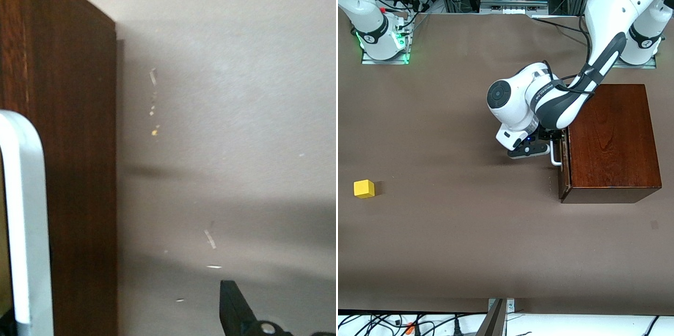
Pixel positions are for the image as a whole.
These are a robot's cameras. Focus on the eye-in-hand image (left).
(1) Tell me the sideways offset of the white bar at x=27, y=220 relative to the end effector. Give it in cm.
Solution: Maybe 3.8 cm left.
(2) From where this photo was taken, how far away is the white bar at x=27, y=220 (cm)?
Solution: The camera is 10.8 cm from the white bar at x=27, y=220.
